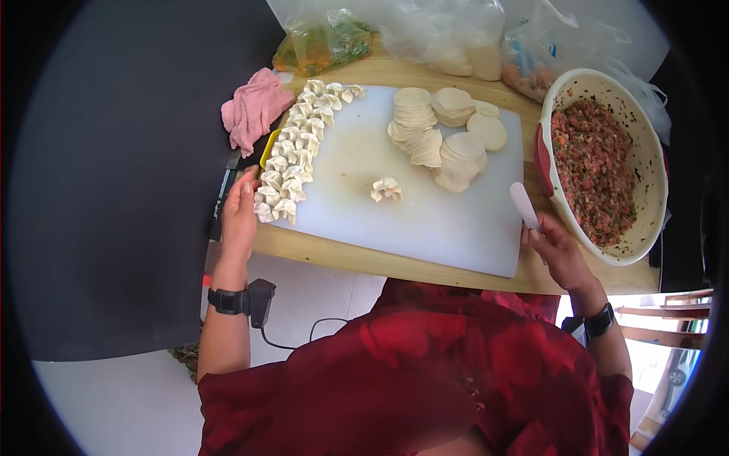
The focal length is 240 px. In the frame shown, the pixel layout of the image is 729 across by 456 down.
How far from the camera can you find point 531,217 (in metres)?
0.25

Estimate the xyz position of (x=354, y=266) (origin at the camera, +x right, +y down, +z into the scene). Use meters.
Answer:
(-0.014, 0.060, 0.359)

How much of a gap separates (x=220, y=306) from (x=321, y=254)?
17.9 cm

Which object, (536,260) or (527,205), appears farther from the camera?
(536,260)

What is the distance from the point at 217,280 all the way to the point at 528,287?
471 mm

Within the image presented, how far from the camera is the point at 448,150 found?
0.32 meters

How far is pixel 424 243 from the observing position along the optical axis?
0.33m

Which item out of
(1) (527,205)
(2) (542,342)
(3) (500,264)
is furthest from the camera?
(3) (500,264)

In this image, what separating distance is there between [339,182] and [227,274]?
222 millimetres

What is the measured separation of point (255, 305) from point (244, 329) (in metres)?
0.05

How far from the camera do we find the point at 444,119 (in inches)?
13.53

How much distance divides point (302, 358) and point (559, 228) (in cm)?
36.1

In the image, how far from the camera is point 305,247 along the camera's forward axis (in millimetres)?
376

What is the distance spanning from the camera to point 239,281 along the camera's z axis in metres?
0.30

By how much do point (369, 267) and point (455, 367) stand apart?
0.672 ft

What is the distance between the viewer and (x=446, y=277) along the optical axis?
1.070 feet

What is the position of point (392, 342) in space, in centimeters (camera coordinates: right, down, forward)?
(3.0, 11.6, 21.7)

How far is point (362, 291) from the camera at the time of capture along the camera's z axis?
3.546 ft

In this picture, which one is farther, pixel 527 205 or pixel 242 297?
pixel 242 297

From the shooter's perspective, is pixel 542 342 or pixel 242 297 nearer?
pixel 542 342

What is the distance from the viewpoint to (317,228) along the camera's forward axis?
0.37 meters

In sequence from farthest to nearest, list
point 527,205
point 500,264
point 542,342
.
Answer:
point 500,264 > point 527,205 > point 542,342

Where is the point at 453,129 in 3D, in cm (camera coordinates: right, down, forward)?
(15.0, -16.3, 34.4)
